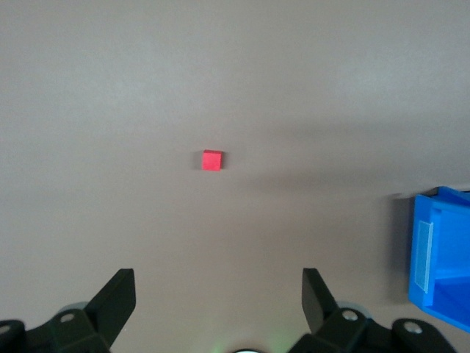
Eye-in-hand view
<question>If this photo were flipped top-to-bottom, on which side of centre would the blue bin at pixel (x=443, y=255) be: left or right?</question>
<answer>right</answer>
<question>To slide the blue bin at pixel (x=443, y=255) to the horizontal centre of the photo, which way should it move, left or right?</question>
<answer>left</answer>
